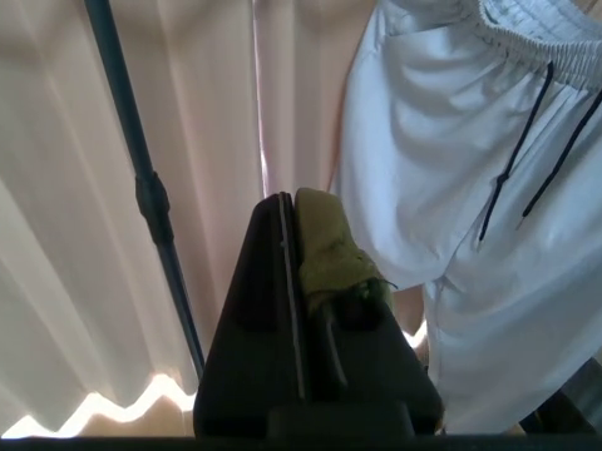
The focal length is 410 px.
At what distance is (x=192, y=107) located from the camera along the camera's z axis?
1.946ft

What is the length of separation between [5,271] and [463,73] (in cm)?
79.7

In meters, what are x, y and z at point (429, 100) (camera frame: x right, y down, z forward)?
(0.150, -0.148, 0.502)

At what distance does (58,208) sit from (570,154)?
67.2 centimetres

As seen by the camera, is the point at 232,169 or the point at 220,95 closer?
the point at 220,95

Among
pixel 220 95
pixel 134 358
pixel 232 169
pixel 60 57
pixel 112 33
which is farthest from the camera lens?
pixel 134 358

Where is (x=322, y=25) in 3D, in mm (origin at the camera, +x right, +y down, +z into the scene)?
(27, -257, 531)

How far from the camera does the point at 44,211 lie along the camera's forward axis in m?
0.590

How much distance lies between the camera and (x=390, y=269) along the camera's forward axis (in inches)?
25.93

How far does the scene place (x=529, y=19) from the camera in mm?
404

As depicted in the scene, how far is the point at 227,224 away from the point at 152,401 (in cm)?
64.3

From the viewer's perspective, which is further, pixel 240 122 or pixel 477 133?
pixel 240 122

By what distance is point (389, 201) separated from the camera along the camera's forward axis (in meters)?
0.617

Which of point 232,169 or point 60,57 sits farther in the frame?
point 232,169

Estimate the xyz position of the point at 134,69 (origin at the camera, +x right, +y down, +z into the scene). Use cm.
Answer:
(-21.8, -20.5, 51.7)

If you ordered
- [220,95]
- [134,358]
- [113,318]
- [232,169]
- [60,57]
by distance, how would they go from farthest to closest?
[134,358] > [113,318] > [232,169] > [220,95] > [60,57]

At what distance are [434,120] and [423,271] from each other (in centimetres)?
22.9

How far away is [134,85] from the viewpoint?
529 mm

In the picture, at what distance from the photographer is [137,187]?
40.7cm

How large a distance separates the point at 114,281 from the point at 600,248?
754 millimetres

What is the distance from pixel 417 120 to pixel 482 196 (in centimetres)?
12.2

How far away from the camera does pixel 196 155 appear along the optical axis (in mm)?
659

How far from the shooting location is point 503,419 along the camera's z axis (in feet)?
2.377
